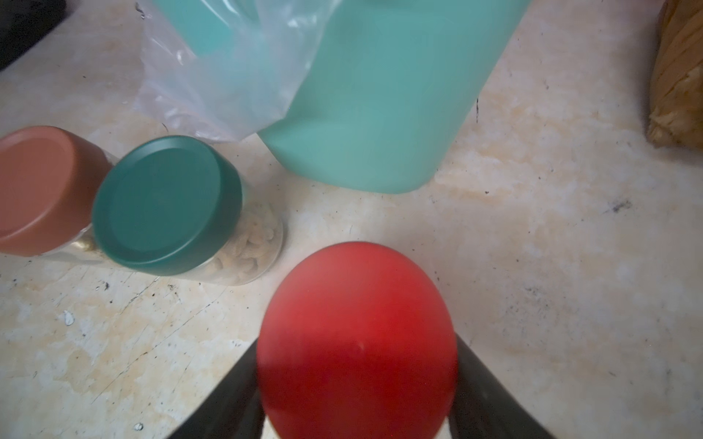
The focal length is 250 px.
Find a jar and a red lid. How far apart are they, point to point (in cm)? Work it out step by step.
Jar: at (181, 221), depth: about 14.3 cm
Red lid: at (357, 345), depth: about 7.1 cm
Offset across the image: about 10.6 cm
Depth offset = 14.3 - 7.1 = 7.2 cm
Straight-line distance = sqrt(offset across the image^2 + depth offset^2) = sqrt(10.6^2 + 7.2^2) = 12.8 cm
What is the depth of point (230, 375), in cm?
7.2
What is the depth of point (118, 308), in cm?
23.9
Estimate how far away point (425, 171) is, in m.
0.222
